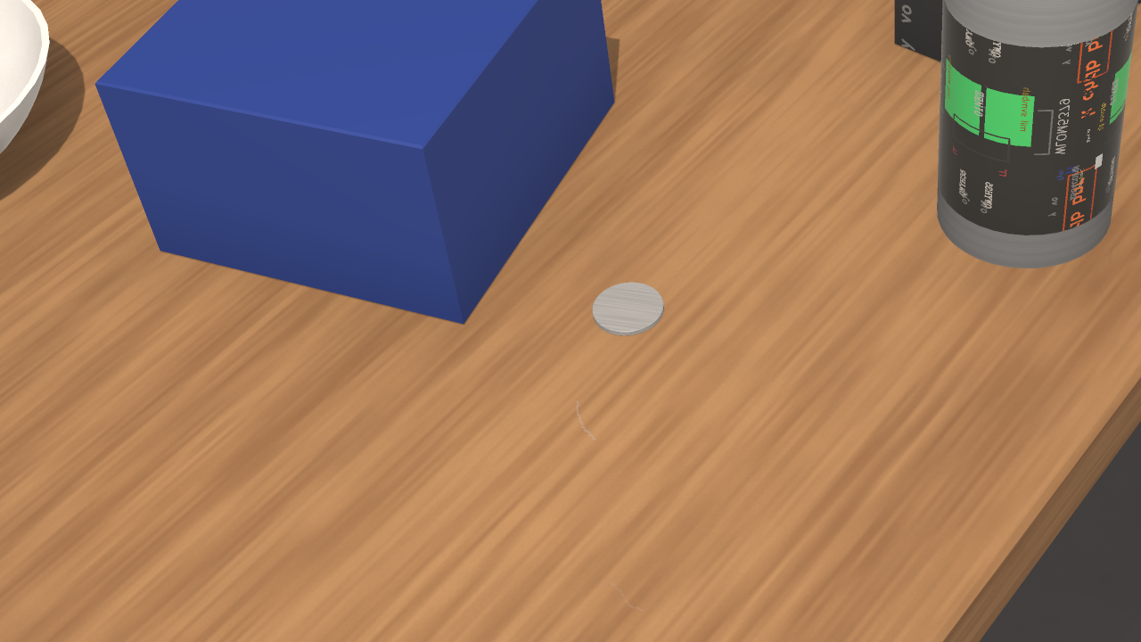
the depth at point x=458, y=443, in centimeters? Roughly 55.1 centimetres
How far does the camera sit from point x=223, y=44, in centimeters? Roughly 59.2 centimetres
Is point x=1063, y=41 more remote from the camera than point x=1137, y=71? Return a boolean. False
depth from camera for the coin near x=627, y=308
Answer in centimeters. Roughly 58.3 centimetres
